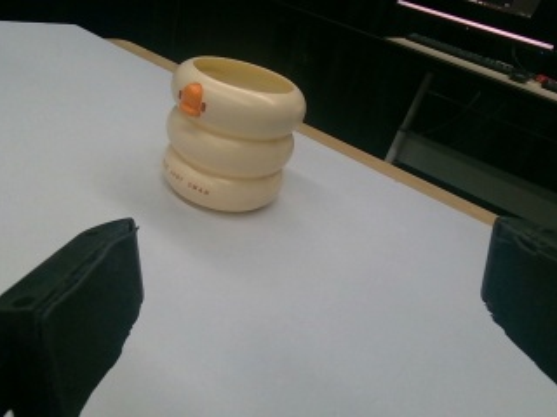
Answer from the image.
For this image, is the camera closer to the spot at 162,332 or not, when compared with the spot at 524,113? Return a boolean. -> True
Measure the spot at 389,277 to the spot at 524,153, straight line. -> 1.595 meters.
Can you tell how far the spot at 389,277 is from the camera? -> 0.293 meters.
How far away does the spot at 430,148 sit from the point where this was shot? -> 1.719 meters.
Which object has the greater depth, the spot at 310,367 or the spot at 0,167? -> The spot at 0,167.
I'd like the distance from the camera to the spot at 524,153. -> 1.556 meters.
